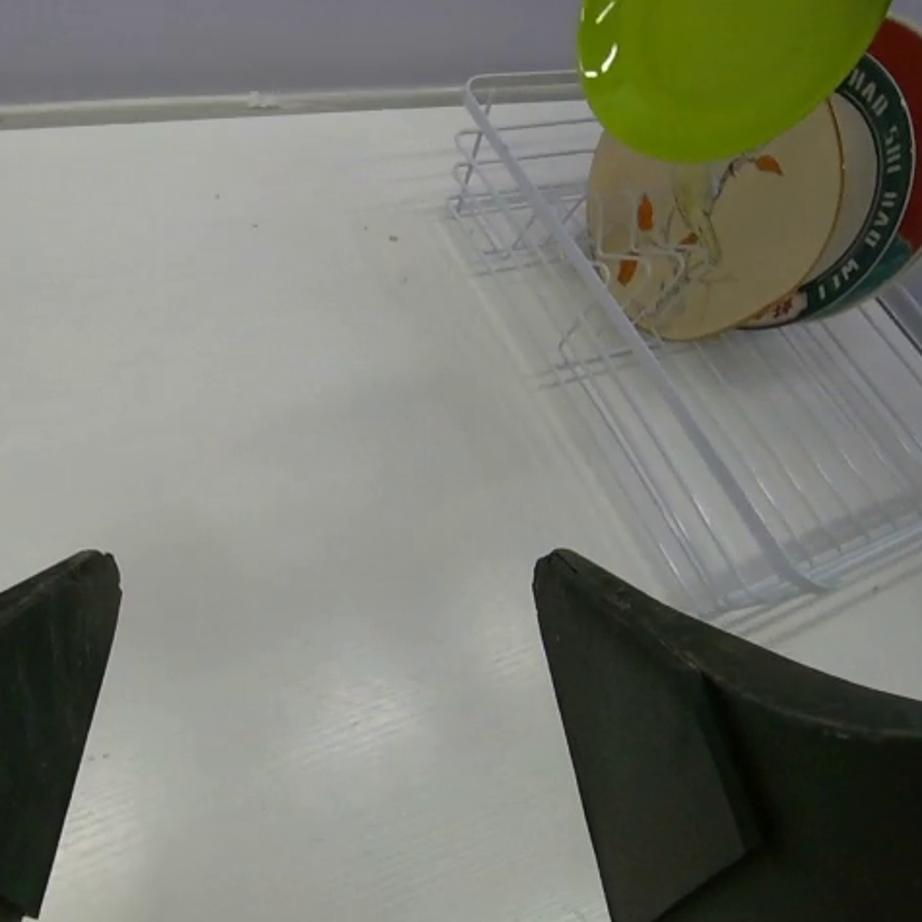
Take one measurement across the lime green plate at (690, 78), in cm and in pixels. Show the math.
Real size: about 12.7 cm
Opposite edges: (583, 81), (839, 81)
Size in the image = 839 - 583 = 256 px
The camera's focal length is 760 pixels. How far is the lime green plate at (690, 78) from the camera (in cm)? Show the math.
Depth = focal length * real size / size in the image = 760 * 12.7 / 256 = 37.7 cm
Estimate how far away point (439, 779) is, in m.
0.403
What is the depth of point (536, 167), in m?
0.680
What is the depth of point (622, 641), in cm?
10.4
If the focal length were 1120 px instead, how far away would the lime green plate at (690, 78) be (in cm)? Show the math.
Depth = focal length * real size / size in the image = 1120 * 12.7 / 256 = 55.6 cm
